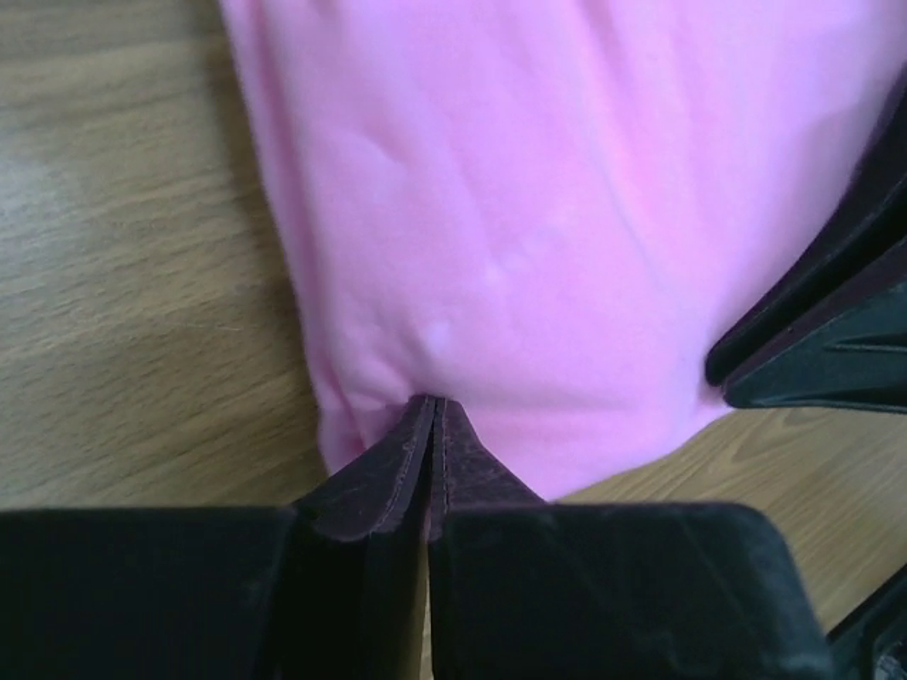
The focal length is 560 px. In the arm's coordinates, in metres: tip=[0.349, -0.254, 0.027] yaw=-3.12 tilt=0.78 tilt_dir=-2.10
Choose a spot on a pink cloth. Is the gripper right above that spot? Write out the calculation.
Pink cloth: at (533, 197)
Going straight down, the gripper lands at: (424, 400)
Gap right in the image: about 0.032 m
Gap up in the image: about 0.055 m
Image right, in the arm's axes = (cos(yaw), sin(yaw)) = (cos(-3.12), sin(-3.12)) = (-1.000, -0.022)
Image up, in the arm's axes = (-sin(yaw), cos(yaw)) = (0.022, -1.000)
Move = gap right * image right + gap up * image up = 0.032 * (-1.000, -0.022) + 0.055 * (0.022, -1.000) = (-0.031, -0.056) m
Goal = tip + move = (0.349, -0.254) + (-0.031, -0.056) = (0.318, -0.310) m
Distance to move = sqrt((-0.031)^2 + (-0.056)^2) = 0.064 m
Lined up (within 0.02 m)? 0.064 >= 0.02, so no
